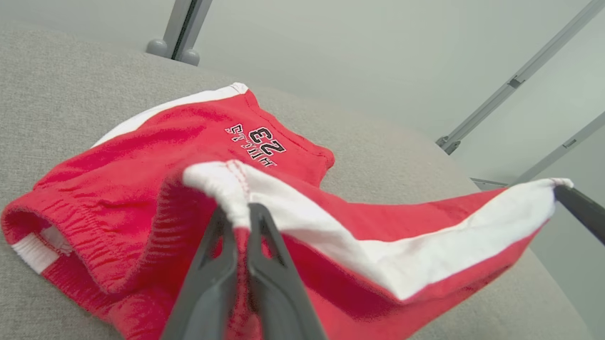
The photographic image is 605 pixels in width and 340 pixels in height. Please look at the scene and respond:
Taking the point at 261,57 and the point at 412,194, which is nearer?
the point at 412,194

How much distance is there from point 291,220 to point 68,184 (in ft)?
0.453

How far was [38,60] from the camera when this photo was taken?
28.6 centimetres

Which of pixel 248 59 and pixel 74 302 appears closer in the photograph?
pixel 74 302

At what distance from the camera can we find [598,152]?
3.778ft

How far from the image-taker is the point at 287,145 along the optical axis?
1.255ft

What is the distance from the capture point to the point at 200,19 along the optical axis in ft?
2.321

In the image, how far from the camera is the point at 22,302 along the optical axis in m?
0.155

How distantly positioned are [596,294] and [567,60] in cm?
72.2

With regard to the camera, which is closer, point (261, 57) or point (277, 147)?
point (277, 147)

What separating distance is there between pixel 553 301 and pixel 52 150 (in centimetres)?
63.2

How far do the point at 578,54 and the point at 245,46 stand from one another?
3.548ft

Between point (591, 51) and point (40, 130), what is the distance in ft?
4.978

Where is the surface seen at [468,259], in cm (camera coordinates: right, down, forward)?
(9.6, 5.3, 21.6)

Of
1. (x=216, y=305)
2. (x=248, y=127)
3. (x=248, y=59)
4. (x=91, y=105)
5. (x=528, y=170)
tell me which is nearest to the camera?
(x=216, y=305)

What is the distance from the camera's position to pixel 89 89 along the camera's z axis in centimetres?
29.1

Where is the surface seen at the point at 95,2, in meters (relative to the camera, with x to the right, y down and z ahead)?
(-0.372, -0.307, 0.598)

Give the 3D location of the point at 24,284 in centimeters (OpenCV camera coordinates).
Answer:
(-14.5, 6.0, 16.1)

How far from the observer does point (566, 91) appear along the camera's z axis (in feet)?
4.349

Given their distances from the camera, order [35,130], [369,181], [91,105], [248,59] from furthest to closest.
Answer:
1. [248,59]
2. [369,181]
3. [91,105]
4. [35,130]

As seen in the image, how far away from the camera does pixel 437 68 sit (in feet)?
3.584

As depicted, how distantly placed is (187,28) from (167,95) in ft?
1.434

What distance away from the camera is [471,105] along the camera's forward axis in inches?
50.87
